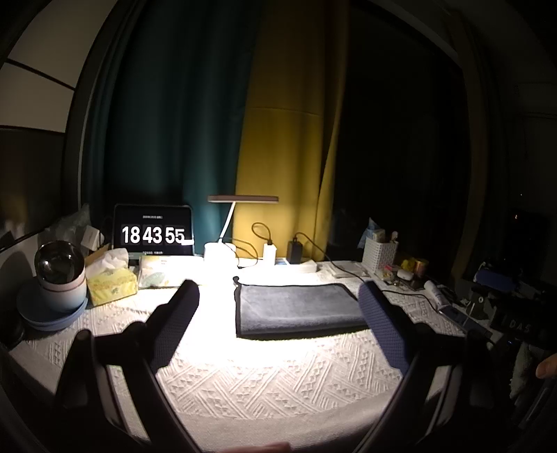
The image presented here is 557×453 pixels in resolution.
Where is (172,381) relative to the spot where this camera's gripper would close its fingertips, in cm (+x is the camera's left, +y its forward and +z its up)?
(15.2, 9.0, -19.2)

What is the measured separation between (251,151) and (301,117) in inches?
7.23

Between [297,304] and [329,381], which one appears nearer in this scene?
[329,381]

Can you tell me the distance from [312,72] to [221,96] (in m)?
0.29

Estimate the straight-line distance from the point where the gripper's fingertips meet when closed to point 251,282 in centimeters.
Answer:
46.2

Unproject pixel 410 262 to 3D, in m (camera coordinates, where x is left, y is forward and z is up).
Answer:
(-0.509, 0.697, -0.144)

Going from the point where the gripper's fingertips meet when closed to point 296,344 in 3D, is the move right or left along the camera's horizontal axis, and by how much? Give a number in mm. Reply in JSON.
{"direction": "right", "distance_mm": 36}

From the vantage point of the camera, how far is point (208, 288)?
500mm

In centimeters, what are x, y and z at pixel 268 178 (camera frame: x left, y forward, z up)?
(2.6, 63.9, 14.3)

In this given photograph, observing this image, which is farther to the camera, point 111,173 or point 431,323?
point 111,173

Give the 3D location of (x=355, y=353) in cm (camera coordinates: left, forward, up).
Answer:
(-14.8, 33.1, -24.1)

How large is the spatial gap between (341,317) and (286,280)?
0.23 metres

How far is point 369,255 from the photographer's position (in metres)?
0.73

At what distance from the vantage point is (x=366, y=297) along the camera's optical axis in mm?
97

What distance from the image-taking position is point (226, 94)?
1.826ft

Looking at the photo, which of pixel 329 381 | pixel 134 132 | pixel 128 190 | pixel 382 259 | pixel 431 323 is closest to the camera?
pixel 329 381

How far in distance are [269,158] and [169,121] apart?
1.141 ft

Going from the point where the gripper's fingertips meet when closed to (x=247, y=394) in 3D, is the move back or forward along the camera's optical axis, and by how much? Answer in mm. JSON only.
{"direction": "forward", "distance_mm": 100}

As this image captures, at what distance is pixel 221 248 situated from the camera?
60.5cm

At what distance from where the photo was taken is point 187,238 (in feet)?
1.97

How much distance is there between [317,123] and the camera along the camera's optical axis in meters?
0.59

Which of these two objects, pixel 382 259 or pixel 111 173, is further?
pixel 382 259

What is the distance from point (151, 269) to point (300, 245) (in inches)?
17.36

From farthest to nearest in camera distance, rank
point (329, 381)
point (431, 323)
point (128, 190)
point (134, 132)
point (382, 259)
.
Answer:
1. point (382, 259)
2. point (128, 190)
3. point (134, 132)
4. point (431, 323)
5. point (329, 381)

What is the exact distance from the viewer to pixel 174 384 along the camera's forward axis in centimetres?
21.6

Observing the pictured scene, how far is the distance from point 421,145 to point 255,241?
89.1 cm

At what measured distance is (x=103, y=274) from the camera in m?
0.33
